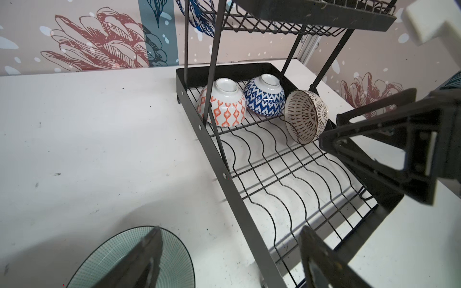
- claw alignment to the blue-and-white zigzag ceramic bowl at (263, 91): Right 77 millimetres, then up 16 millimetres
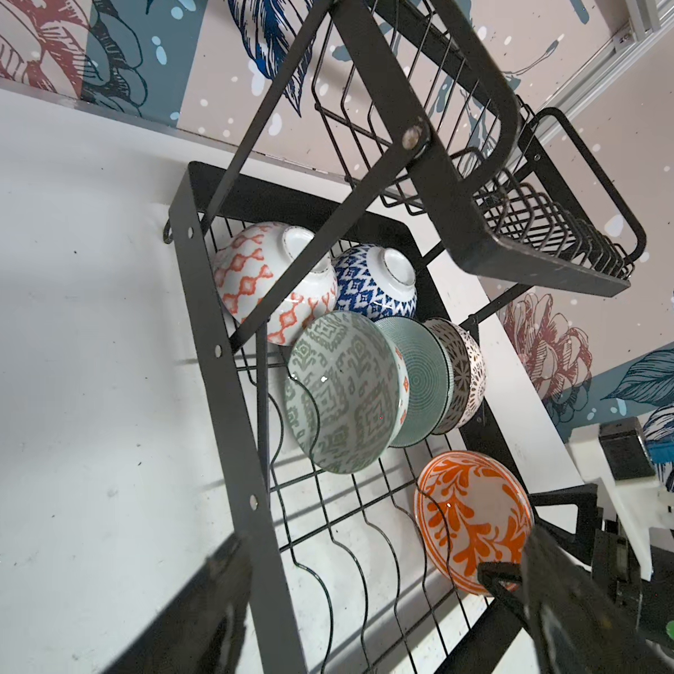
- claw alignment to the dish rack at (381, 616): Left 2 millimetres, then down 244 millimetres
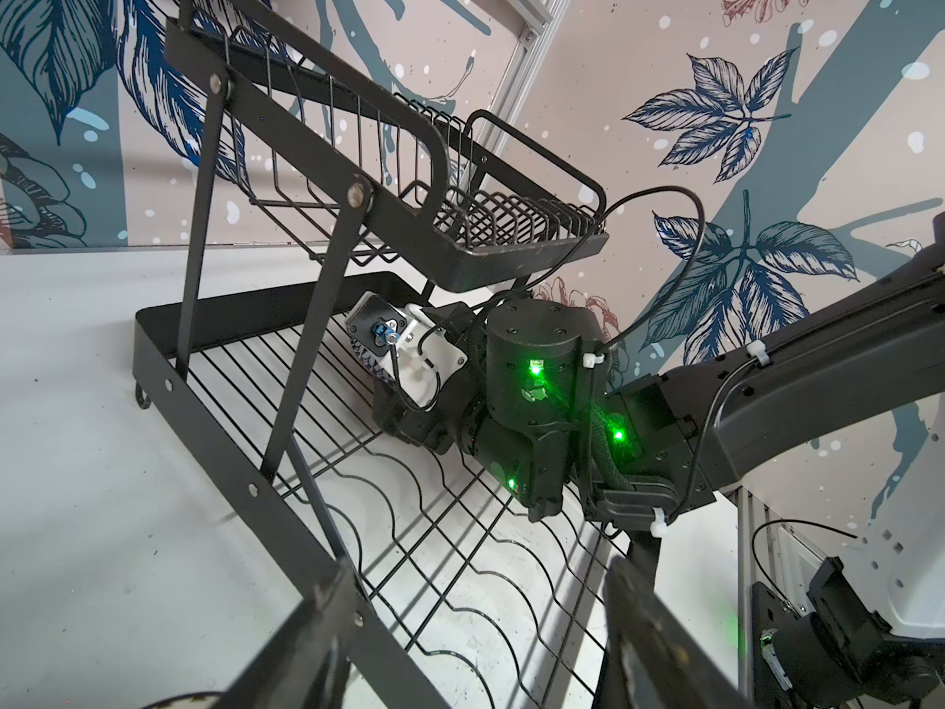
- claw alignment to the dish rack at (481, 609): Right 4 millimetres, then down 210 millimetres
